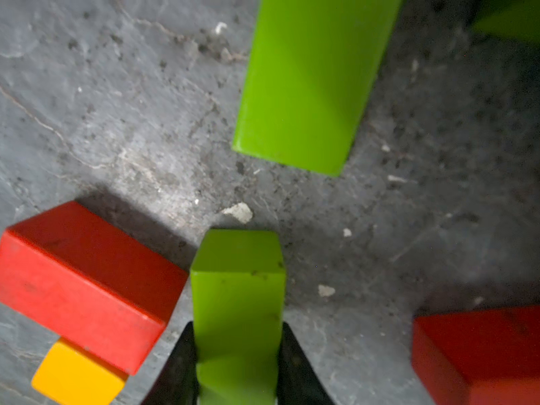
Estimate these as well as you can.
In terms of distance to the camera, which is greater: pixel (222, 198) or the green block at (237, 277)?
Pixel (222, 198)
please estimate depth for the red block at (83, 280)
Approximately 67 millimeters
If you measured straight from the green block at (237, 277) to pixel (30, 150) with a ruler, what would you get?
Approximately 98 millimeters
How far back from the lens is pixel (174, 296)?
Approximately 85 millimeters
If I'm looking through this camera, how far away is pixel (501, 18)?
Approximately 72 millimeters
